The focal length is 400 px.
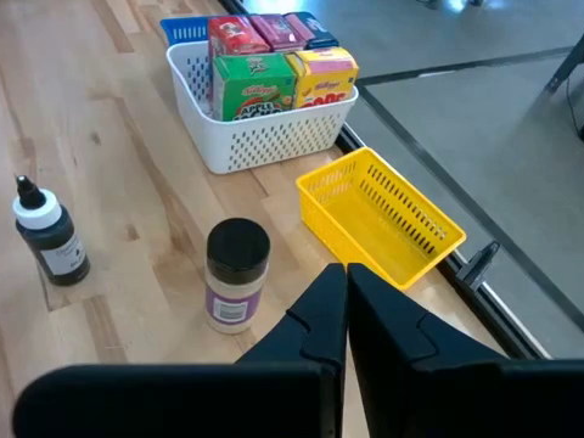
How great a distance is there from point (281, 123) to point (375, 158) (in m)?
0.111

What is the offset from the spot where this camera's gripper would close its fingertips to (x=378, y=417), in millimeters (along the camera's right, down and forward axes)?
(0, 21, -32)

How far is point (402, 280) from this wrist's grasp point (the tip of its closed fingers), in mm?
323

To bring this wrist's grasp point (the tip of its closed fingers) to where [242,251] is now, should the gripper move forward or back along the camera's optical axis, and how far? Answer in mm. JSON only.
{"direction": "forward", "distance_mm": 170}

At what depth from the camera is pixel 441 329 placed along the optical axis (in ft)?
0.221

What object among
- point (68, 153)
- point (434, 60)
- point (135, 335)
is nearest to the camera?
point (135, 335)

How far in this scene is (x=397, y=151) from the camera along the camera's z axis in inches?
74.03

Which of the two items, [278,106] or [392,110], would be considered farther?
[392,110]

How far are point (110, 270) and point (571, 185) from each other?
225.3 centimetres

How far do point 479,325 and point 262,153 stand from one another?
296mm

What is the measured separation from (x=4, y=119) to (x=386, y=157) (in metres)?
1.576

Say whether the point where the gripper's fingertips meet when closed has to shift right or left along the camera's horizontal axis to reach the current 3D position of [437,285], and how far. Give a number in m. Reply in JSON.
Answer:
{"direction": "right", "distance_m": 0.138}

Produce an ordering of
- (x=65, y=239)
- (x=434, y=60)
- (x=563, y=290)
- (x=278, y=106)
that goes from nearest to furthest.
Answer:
(x=65, y=239) → (x=278, y=106) → (x=563, y=290) → (x=434, y=60)

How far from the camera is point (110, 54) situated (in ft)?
1.866

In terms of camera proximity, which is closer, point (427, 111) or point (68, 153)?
point (68, 153)

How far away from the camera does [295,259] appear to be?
411 millimetres

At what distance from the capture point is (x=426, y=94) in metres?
2.246

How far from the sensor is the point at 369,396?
0.273ft

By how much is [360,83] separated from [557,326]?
1.519 meters

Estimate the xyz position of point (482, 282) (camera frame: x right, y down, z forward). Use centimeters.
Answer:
(20.0, 6.7, 40.6)

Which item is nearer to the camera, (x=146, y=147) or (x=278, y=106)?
(x=278, y=106)

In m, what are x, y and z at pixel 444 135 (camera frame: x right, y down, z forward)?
(0.797, -0.435, 2.029)

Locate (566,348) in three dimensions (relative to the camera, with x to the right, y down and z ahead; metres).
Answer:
(0.981, 0.464, 1.355)

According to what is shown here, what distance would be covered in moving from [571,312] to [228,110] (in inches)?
64.08

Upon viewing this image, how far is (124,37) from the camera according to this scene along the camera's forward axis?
0.600m

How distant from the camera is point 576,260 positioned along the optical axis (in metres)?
1.629

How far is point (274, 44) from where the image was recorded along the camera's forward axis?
16.60 inches
